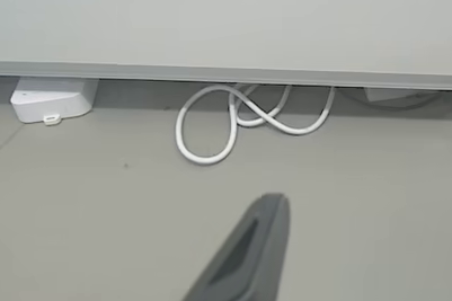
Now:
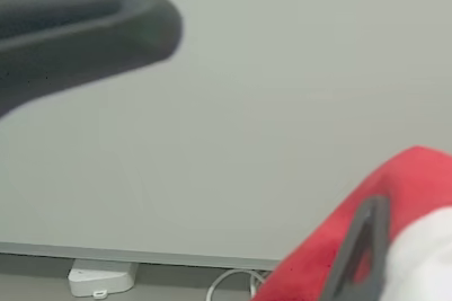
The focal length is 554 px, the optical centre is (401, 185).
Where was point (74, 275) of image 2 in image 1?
[18, 97]
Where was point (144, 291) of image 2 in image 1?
[105, 115]
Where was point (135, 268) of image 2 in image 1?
[93, 87]
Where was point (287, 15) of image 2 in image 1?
out of view
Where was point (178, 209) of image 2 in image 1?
[123, 4]
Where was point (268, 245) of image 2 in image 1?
[243, 50]
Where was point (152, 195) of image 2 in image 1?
out of view
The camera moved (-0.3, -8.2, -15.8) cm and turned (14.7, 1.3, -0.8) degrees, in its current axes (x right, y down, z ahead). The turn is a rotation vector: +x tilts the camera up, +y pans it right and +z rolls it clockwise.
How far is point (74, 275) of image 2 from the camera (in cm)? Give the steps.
Match in image 1: (18, 97)
Lens distortion: too large to triangulate
Depth by eye ≈ 87.8 cm
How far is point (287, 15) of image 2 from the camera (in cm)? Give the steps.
Match in image 1: out of view, so can't triangulate
Depth by eye ≈ 66.4 cm
